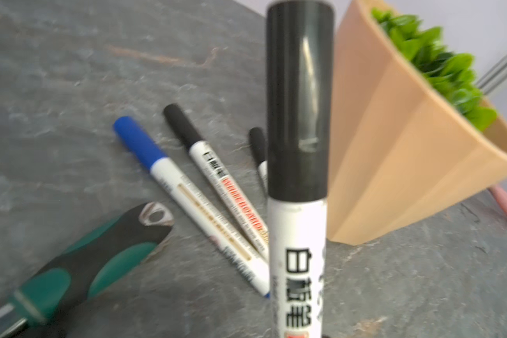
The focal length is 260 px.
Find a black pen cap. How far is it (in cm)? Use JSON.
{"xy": [300, 18], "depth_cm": 4.7}
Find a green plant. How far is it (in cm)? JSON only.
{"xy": [443, 67], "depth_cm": 16.0}
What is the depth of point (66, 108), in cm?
15.9
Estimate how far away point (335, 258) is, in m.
0.208
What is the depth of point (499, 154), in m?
0.121
